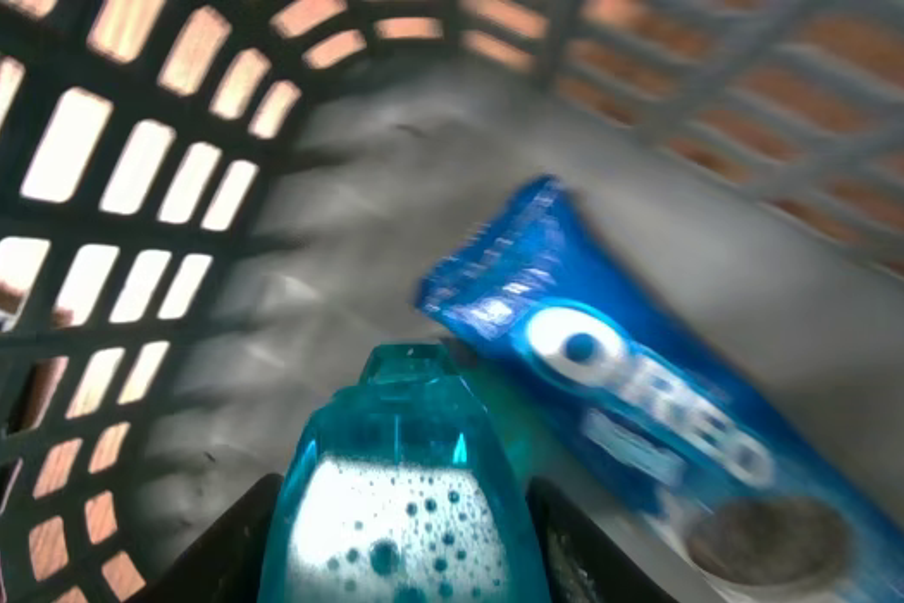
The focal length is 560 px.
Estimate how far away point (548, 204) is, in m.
0.176
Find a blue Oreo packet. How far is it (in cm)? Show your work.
Location: (656, 414)
Edge pixels: (627, 504), (748, 384)
Apparent span = √((748 − 627)² + (504 − 384)²) = 170 px
Real span ≈ 5.5 cm
Depth = focal length × real span / apparent span = 560 × 5.5 / 170 = 18.1 cm
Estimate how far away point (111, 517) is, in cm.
21.0
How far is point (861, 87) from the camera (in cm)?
10.3
